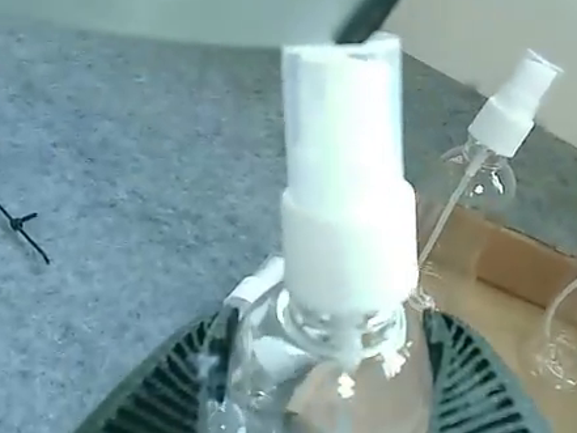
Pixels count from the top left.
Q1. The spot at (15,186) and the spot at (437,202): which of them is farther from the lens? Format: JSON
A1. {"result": "spot at (15,186)"}

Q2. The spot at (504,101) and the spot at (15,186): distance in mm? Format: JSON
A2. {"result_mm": 271}

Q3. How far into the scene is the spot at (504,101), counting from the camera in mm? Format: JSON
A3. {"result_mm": 236}

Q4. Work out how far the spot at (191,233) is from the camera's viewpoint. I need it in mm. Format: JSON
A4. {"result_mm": 339}

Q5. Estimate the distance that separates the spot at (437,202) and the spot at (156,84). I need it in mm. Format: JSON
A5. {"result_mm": 254}

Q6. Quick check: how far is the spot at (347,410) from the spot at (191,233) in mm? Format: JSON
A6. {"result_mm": 243}

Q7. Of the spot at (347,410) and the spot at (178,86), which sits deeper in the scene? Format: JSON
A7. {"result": "spot at (178,86)"}

